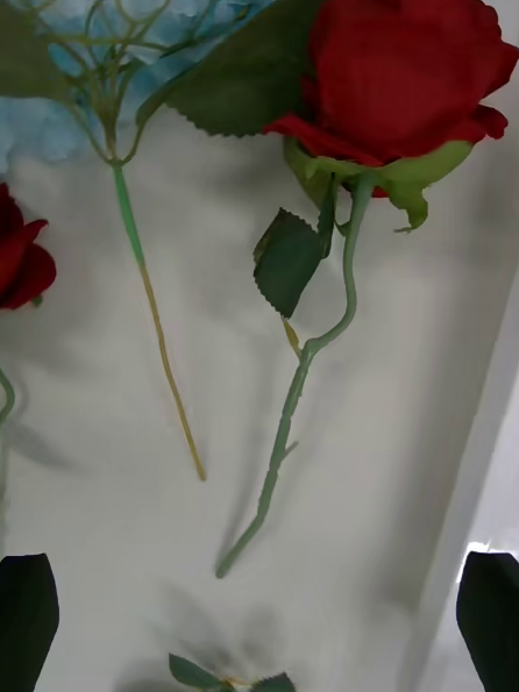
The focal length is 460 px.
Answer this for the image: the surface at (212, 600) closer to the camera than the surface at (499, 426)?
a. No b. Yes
a.

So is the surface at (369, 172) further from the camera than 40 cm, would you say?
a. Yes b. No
b.

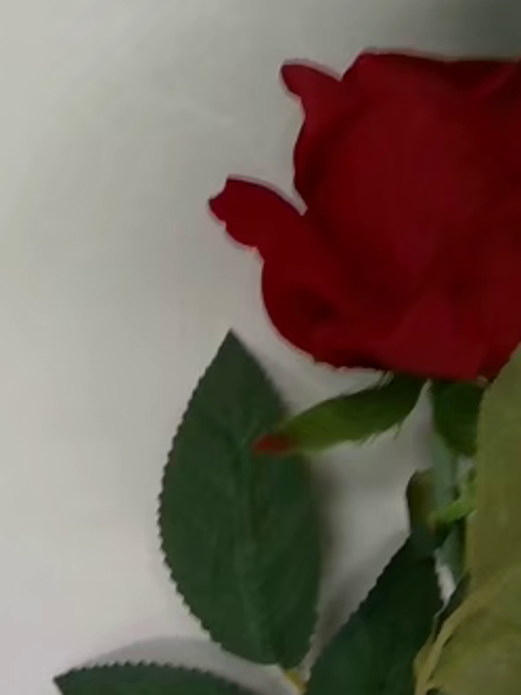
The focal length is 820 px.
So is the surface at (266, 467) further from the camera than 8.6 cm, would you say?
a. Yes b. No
a.

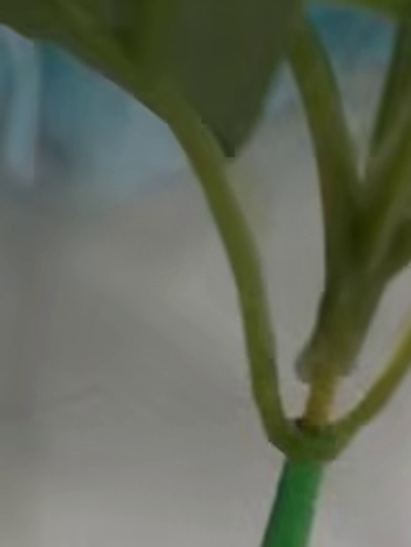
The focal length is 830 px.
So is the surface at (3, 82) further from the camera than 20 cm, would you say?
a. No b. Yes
a.

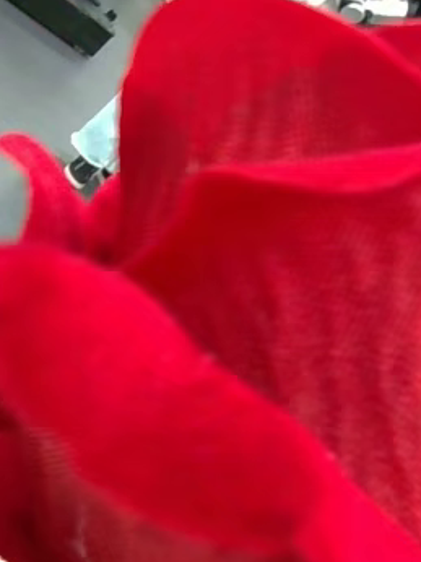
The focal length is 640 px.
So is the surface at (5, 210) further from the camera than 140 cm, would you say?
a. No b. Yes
b.

